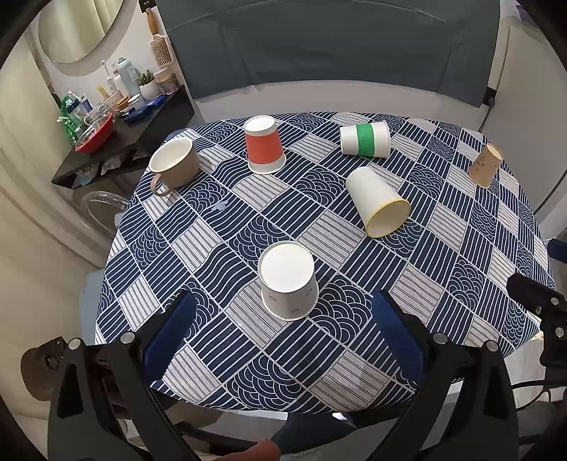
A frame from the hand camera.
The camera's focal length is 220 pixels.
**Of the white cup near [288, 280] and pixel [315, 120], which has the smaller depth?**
the white cup near [288, 280]

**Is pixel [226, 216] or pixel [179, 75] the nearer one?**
pixel [226, 216]

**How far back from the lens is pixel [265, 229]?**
34 cm

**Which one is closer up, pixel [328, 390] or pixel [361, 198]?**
pixel [328, 390]

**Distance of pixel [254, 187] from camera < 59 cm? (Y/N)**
Y

